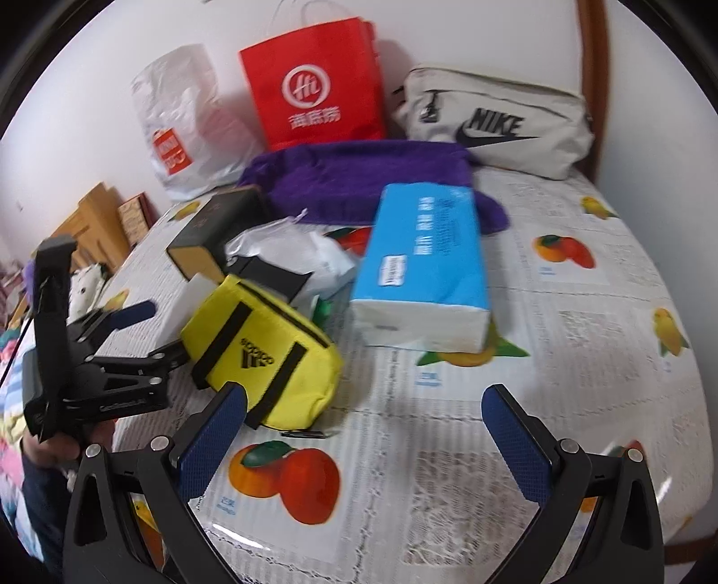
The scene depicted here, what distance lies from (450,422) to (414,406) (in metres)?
0.027

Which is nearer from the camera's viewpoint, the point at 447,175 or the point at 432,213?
the point at 432,213

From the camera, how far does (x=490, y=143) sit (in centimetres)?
35.8

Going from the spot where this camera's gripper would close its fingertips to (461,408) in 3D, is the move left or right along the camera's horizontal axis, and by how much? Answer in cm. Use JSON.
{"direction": "right", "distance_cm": 6.4}

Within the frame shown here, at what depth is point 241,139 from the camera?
434mm

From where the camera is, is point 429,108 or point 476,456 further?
point 429,108

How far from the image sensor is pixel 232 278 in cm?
17.7

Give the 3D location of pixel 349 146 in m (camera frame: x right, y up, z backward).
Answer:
(-0.028, 0.284, -0.434)

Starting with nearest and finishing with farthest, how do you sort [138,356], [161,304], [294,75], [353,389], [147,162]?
[353,389], [138,356], [161,304], [294,75], [147,162]

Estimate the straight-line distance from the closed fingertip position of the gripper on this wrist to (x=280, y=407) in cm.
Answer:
7.0

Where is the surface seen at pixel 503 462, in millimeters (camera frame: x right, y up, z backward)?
(89, -100, -140)

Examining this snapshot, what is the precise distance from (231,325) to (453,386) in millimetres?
157

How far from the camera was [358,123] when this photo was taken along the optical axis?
16.09 inches

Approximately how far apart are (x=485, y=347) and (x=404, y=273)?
0.286ft

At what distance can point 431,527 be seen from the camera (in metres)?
0.121

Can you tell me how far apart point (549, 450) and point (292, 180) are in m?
0.483

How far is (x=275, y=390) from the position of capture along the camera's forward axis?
0.168 metres

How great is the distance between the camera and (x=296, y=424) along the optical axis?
0.157 metres

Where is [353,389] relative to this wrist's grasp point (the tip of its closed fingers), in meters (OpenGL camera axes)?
(-0.009, -0.023, -0.061)

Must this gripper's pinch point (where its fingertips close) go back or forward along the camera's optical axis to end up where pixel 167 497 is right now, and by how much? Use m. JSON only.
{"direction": "back", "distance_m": 0.088}

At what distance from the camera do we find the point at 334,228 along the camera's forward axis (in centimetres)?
31.9

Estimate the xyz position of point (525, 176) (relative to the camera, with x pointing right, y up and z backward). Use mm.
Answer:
(267, 214, -366)

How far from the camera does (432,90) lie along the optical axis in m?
0.354

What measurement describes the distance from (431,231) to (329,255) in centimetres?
9.4

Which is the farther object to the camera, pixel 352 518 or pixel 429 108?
pixel 429 108

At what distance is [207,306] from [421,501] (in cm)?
18.5

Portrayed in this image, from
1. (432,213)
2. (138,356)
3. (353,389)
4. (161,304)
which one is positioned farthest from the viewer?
(161,304)
